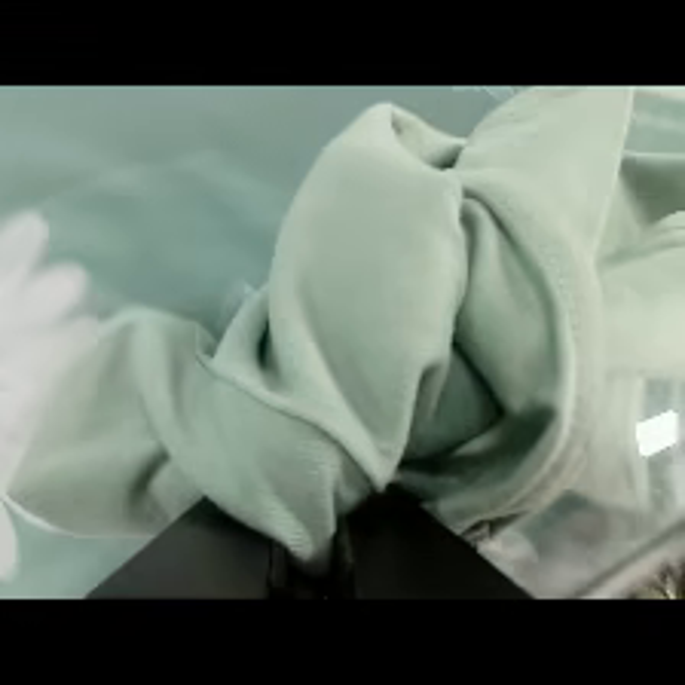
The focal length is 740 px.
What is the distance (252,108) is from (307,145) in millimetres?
31

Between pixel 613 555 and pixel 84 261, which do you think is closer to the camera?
pixel 84 261

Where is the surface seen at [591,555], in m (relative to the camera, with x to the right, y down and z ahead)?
(0.185, 0.136, 0.498)

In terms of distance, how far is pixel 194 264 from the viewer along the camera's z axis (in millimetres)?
280

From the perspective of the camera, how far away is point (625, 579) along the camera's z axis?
52.5 cm

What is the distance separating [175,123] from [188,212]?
0.033 meters

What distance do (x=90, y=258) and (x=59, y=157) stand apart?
0.034m

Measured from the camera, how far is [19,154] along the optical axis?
236mm

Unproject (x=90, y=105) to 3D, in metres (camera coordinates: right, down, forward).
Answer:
(-0.078, -0.085, 0.252)

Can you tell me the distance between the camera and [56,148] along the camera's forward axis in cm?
24.4

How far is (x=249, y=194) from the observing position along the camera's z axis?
0.297m

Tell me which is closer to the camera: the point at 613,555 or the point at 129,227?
the point at 129,227

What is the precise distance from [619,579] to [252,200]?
395 millimetres

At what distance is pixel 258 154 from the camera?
0.984 ft

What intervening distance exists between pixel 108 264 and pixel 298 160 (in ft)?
0.331

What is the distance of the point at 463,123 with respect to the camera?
39.3 cm

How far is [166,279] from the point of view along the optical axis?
0.894 feet

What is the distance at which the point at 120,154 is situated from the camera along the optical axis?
25.9 cm

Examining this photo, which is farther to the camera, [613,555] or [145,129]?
[613,555]

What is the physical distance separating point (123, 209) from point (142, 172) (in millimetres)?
16

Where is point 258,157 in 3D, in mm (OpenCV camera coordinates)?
(-25, -81, 300)
